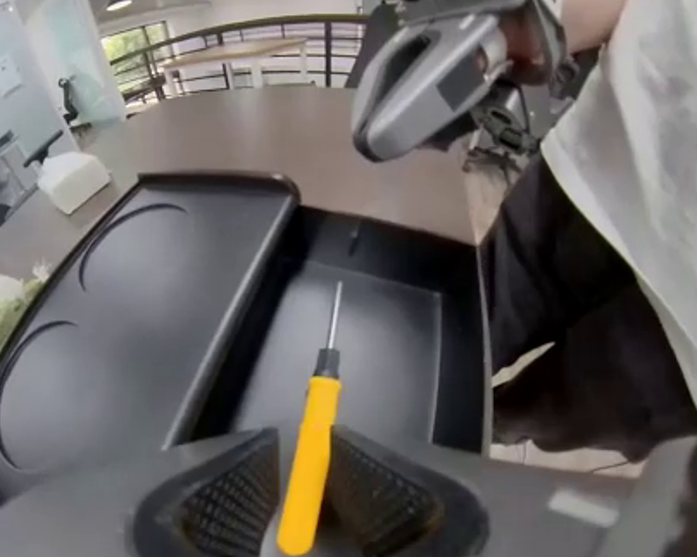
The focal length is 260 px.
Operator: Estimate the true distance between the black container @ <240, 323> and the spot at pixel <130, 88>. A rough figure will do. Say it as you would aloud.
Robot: Four thousand nine hundred forty-six millimetres
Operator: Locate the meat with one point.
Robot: Not in the image
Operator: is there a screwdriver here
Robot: Yes
